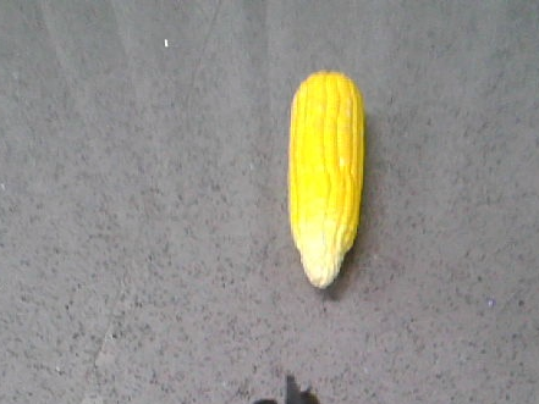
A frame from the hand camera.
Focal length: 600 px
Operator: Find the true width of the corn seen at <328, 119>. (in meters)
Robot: 0.046 m.
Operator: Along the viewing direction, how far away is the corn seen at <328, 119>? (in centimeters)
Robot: 39.2 cm.
